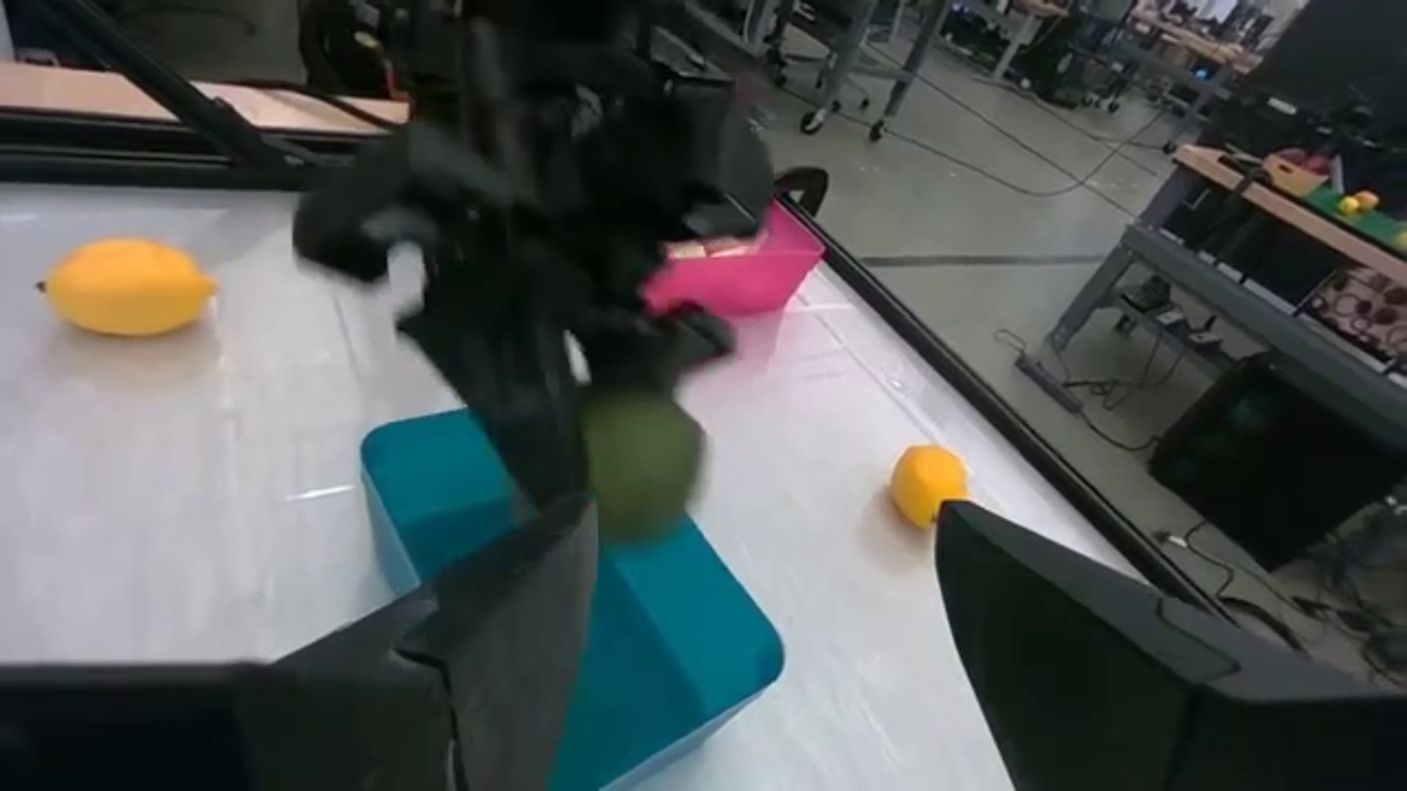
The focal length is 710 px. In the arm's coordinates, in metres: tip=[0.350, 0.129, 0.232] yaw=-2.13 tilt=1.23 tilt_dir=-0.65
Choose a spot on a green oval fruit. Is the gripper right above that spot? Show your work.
Green oval fruit: at (643, 436)
Going straight down, the gripper lands: below the image
Offset right in the image ≈ -0.010 m
Offset up in the image ≈ 0.109 m
Image right, in the arm's axes = (cos(yaw), sin(yaw)) = (cos(-2.13), sin(-2.13)) = (-0.531, -0.848)
Image up, in the arm's axes = (-sin(yaw), cos(yaw)) = (0.848, -0.531)
Move = offset right × image right + offset up × image up = -0.010 × (-0.531, -0.848) + 0.109 × (0.848, -0.531) = (0.098, -0.049) m
Target = tip + move = (0.350, 0.129) + (0.098, -0.049) = (0.448, 0.080) m
Distance to move = √(0.098² + (-0.049)²) = 0.110 m
Lined up (within 0.02 m)? 0.110 ≥ 0.02, so no
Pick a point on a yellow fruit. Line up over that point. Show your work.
Yellow fruit: at (128, 286)
Going straight down, the gripper lands: below the image
Offset right in the image ≈ -0.282 m
Offset up in the image ≈ 0.253 m
Image right, in the arm's axes = (cos(yaw), sin(yaw)) = (cos(-2.13), sin(-2.13)) = (-0.531, -0.848)
Image up, in the arm's axes = (-sin(yaw), cos(yaw)) = (0.848, -0.531)
Move = offset right × image right + offset up × image up = -0.282 × (-0.531, -0.848) + 0.253 × (0.848, -0.531) = (0.364, 0.105) m
Target = tip + move = (0.350, 0.129) + (0.364, 0.105) = (0.714, 0.234) m
Distance to move = √(0.364² + 0.105²) = 0.379 m
Lined up before moving (within 0.02 m)? 0.379 ≥ 0.02, so no
